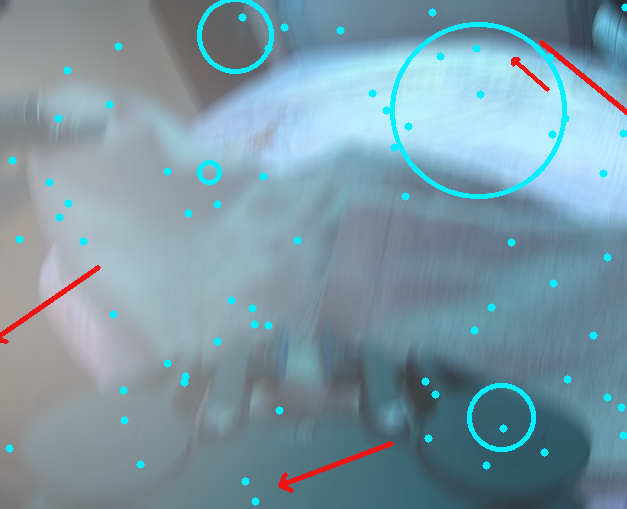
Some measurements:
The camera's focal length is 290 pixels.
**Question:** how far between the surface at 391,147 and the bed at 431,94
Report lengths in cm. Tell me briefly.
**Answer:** Looks like 20.2 cm.

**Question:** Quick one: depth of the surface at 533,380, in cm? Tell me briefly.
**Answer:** Approximately 9.5 cm.

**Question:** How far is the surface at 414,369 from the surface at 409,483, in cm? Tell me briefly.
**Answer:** Around 4.6 cm, point to point.

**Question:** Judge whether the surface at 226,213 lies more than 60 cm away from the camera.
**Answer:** No

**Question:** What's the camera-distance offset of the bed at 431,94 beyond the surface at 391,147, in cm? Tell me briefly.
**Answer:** Looks like 8.7 cm.

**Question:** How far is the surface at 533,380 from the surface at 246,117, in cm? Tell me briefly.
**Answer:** It comes to 67.4 cm.

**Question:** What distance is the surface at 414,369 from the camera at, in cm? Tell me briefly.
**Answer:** It's roughly 8.1 cm from the lens.

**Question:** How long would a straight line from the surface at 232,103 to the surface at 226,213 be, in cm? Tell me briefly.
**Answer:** 70.1 cm

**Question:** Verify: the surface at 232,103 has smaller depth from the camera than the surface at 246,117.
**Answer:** No

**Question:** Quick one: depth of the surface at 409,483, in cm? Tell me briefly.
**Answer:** It's about 3.9 cm away.

